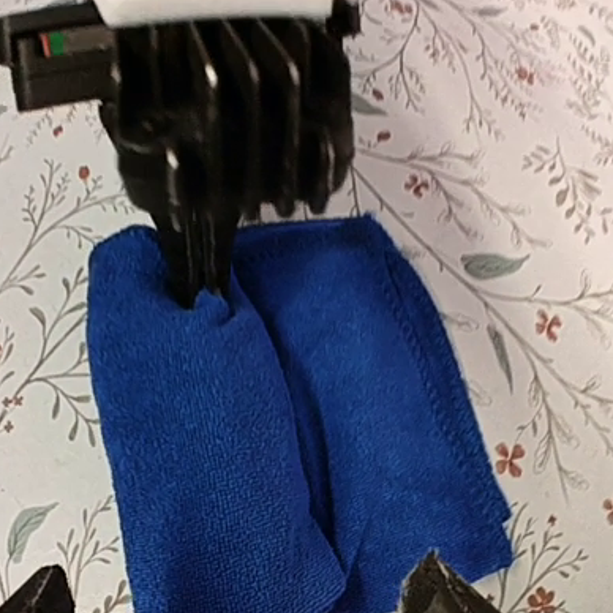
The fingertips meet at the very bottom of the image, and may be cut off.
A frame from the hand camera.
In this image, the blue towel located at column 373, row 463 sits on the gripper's right.
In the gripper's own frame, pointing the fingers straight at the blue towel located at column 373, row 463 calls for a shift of 4.6cm to the right and 3.0cm down.
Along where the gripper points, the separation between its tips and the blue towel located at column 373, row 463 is 7.2cm.
